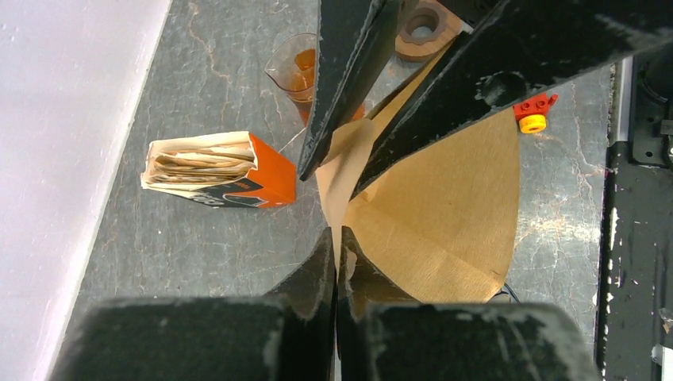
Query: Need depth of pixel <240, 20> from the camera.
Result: Pixel <240, 20> sits about 580 millimeters away.
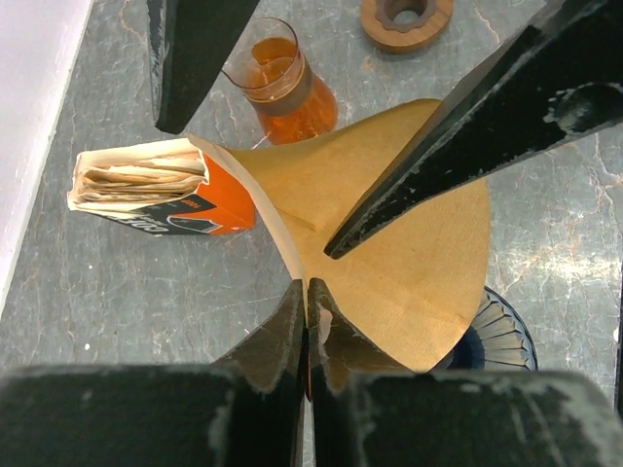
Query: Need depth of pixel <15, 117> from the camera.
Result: Pixel <15, 117> sits about 568 millimeters away.
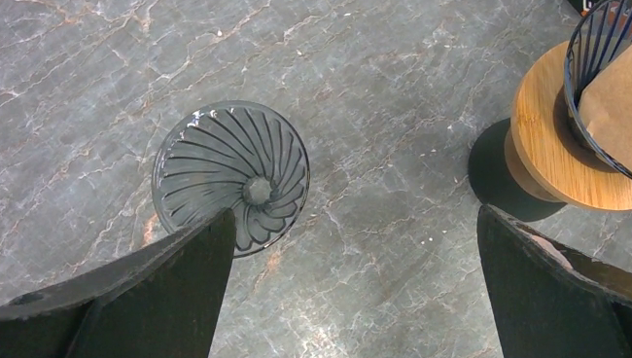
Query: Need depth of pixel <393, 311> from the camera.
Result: Pixel <393, 311> sits about 347 millimeters away.
